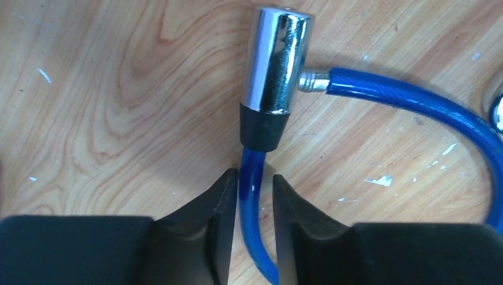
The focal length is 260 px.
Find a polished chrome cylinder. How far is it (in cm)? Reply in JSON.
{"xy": [282, 26], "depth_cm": 9.3}
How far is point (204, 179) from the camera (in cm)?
15.2
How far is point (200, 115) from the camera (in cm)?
13.2
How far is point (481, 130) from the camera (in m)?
0.136
